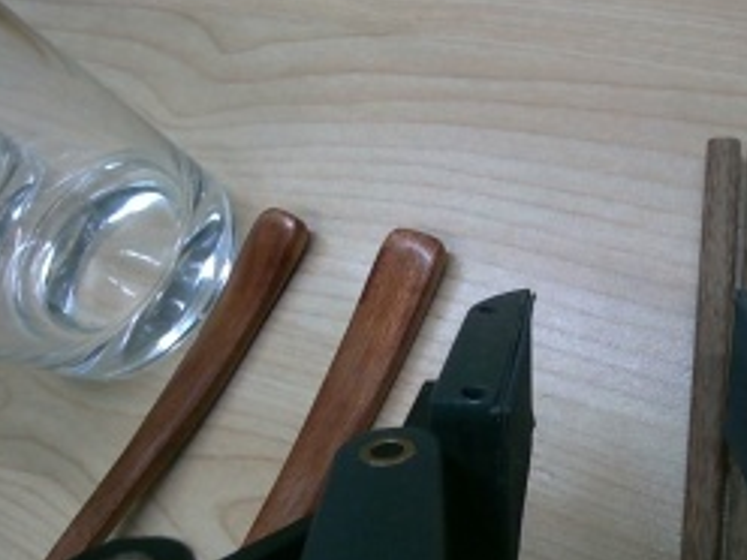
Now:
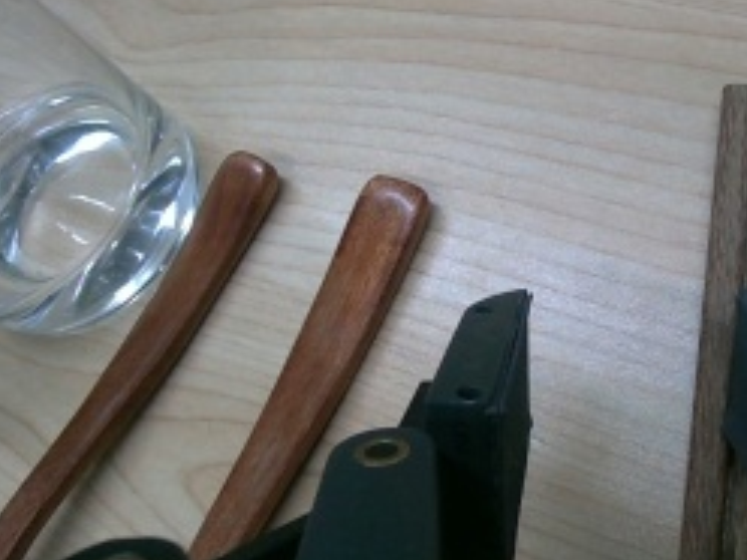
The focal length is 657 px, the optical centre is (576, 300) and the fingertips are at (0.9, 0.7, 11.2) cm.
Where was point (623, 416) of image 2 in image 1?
[626, 450]
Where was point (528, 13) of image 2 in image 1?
[536, 75]
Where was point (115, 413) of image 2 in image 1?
[158, 453]
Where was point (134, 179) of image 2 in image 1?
[178, 234]
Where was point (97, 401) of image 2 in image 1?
[142, 442]
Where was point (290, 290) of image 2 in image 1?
[318, 336]
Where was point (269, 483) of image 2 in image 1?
[298, 516]
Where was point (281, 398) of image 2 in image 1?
[310, 436]
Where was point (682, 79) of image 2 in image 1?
[678, 133]
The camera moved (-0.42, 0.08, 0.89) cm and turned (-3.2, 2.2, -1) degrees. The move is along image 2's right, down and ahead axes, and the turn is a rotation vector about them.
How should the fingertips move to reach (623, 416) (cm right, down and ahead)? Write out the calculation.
Match in image 1: (626, 450)
Lens distortion: small
Corrected for the turn = (626, 450) rotated by (3.2, -2.2, 1) degrees = (598, 412)
Parallax in x = 598 - 623 = -25 px
Pixels from centre = 598 - 576 = 22 px
Depth = (focal length * move right - pixels from centre * move ahead) / parallax = (657 * (-0.42) - 22 * 0.89) / (-25) = (-275.94 - 19.58) / (-25) = -295.52 / (-25) = 11.8 cm
Right of the camera = (x - centre x) * depth / focal length = (623 - 576) * 11.8 / 657 = 0.8 cm
Down from the camera = (y - centre y) * depth / focal length = (416 - 300) * 11.8 / 657 = 2.1 cm
From the fingertips = (right, down, depth) - fingertips = (0.8, 2.1, 11.8) - (0.9, 0.7, 11.2) = (-0.1, 1.4, 0.6) cm
Between the fingers? maybe
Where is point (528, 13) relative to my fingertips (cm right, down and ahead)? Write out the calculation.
Match in image 1: (536, 75)
Lens distortion: small
Corrected for the turn = (536, 75) rotated by (3.2, -2.2, 1) degrees = (514, 31)
Parallax in y = 31 - 13 = 18 px
Pixels from centre = 31 - 300 = -269 px
Depth = (focal length * move down - pixels from centre * move ahead) / parallax = (657 * 0.08 - (-269) * 0.89) / 18 = (52.56 - (-239.41)) / 18 = 291.97 / 18 = 16.2 cm
Right of the camera = (x - centre x) * depth / focal length = (528 - 576) * 16.2 / 657 = -1.2 cm
Down from the camera = (y - centre y) * depth / focal length = (13 - 300) * 16.2 / 657 = -7.1 cm
From the fingertips = (right, down, depth) - fingertips = (-1.2, -7.1, 16.2) - (0.9, 0.7, 11.2) = (-2.1, -7.8, 5.0) cm
Between the fingers? no
